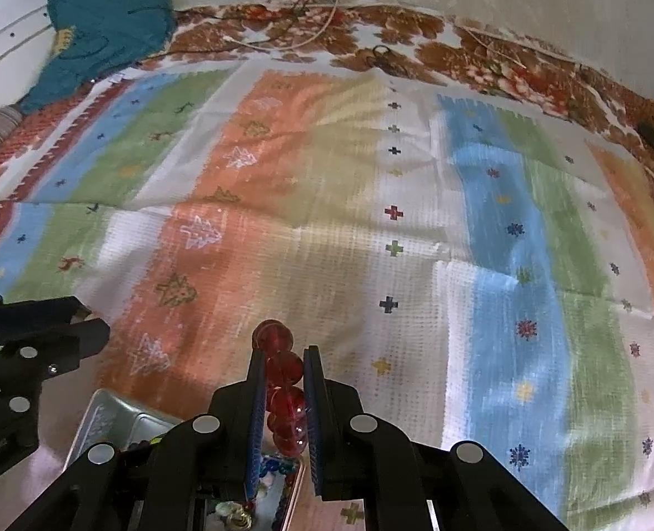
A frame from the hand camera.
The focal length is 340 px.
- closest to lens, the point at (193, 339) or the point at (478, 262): The point at (193, 339).
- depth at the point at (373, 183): 37.8 centimeters.
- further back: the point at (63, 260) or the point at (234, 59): The point at (234, 59).
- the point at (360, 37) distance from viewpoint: 65.2 centimeters.
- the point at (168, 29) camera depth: 67.3 centimeters.
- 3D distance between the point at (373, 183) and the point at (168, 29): 76.5 centimeters.
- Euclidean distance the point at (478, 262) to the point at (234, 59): 60.5 centimeters.
